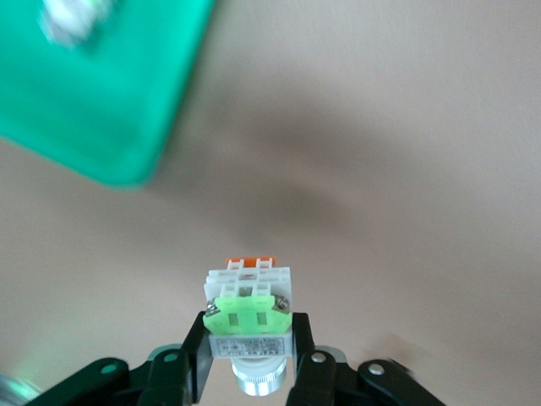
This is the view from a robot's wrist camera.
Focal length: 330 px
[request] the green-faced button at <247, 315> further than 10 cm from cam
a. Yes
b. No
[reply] a.
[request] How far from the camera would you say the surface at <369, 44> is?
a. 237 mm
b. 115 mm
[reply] a.
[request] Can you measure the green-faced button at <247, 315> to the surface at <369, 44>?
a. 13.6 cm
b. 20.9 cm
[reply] b.
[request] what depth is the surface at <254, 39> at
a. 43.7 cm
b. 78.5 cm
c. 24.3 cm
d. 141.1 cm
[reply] c.
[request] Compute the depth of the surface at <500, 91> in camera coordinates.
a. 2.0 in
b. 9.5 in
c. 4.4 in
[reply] b.
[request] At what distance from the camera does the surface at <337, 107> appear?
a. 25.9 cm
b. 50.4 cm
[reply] a.
